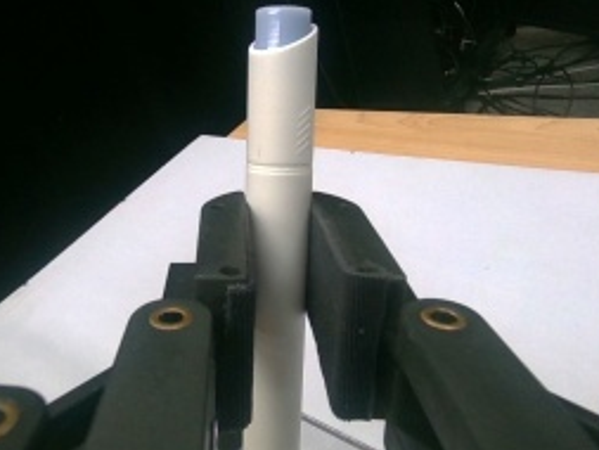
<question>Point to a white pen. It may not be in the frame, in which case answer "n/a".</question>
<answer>278,216</answer>
